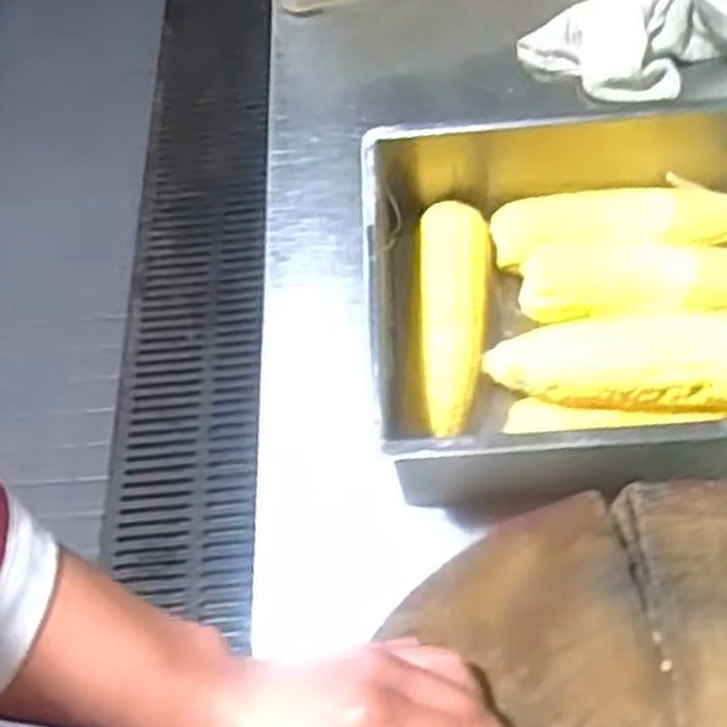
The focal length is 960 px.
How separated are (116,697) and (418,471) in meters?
0.213

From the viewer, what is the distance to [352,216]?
2.548ft

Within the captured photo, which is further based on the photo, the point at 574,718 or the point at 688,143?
the point at 688,143

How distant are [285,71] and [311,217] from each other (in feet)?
0.599

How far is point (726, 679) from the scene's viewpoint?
0.511 metres

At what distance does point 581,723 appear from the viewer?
51.2cm

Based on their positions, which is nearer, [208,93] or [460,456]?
[460,456]

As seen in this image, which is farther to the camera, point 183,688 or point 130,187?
point 130,187

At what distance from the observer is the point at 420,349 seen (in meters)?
0.656

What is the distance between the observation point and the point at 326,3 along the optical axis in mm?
876

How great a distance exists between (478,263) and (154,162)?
4.310ft

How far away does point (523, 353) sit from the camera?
0.659 metres

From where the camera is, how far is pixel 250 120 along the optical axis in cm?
185.3

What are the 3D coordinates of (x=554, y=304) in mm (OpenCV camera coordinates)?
(132, -42, 655)

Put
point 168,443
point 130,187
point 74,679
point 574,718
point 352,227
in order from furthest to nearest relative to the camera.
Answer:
point 130,187
point 168,443
point 352,227
point 574,718
point 74,679

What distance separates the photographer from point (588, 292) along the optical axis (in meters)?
0.655

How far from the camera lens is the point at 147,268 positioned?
68.76 inches

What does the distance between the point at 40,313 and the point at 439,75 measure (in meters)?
1.084

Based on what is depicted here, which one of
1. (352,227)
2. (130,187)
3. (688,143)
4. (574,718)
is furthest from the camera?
(130,187)

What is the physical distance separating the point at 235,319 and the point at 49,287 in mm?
377

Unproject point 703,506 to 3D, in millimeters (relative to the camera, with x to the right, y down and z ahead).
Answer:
(192, 79, 543)

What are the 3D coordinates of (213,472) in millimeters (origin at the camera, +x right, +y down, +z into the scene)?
(-235, 168, 1562)

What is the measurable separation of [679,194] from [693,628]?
0.316 metres
